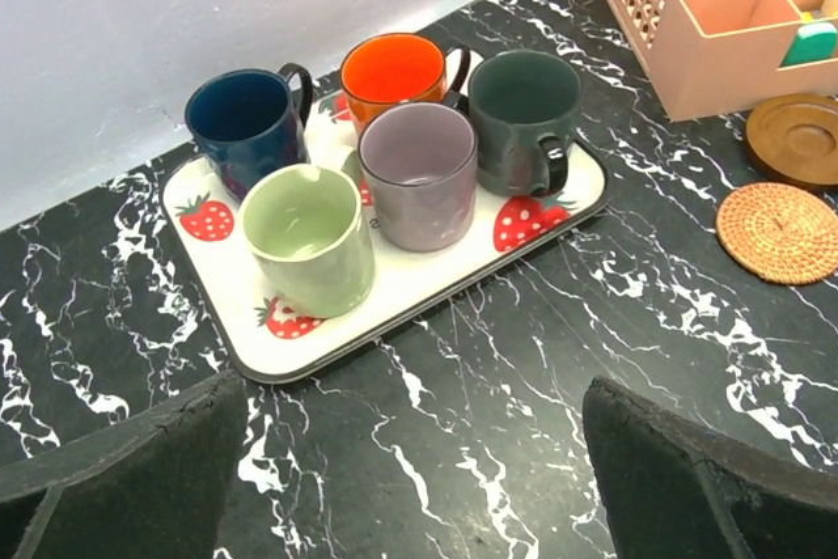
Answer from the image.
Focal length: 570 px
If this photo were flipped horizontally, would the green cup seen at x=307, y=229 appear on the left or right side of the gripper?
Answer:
right
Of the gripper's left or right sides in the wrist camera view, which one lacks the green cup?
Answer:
right
